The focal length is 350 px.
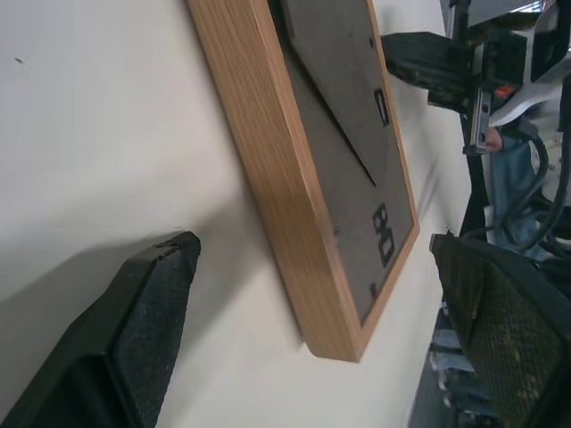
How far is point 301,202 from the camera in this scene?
0.365ft

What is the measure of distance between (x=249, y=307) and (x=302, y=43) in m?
0.09

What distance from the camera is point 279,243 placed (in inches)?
4.81

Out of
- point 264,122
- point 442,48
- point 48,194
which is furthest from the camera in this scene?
point 442,48

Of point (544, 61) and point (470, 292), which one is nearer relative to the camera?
point (470, 292)

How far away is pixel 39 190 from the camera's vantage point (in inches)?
2.83

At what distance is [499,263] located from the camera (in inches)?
2.84

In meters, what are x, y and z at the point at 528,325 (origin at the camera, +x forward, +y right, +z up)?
(0.062, 0.044, -0.020)

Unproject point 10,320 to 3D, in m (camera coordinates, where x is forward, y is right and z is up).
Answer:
(0.066, -0.053, -0.020)

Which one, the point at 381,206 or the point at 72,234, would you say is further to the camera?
the point at 381,206

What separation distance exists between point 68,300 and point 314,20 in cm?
11.1

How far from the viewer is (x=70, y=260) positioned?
7.5cm

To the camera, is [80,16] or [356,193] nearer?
[80,16]

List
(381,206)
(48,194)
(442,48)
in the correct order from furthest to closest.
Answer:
1. (442,48)
2. (381,206)
3. (48,194)

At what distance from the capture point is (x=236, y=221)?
0.12m

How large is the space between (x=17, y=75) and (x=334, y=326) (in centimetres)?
11.4

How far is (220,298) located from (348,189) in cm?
6.1

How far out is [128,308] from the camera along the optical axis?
64 millimetres

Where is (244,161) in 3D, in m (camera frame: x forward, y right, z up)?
(0.116, -0.014, 0.018)

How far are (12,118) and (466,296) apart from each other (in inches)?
4.12

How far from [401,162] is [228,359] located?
0.481ft

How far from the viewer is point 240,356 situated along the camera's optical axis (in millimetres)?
114

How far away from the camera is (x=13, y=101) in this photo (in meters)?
0.07
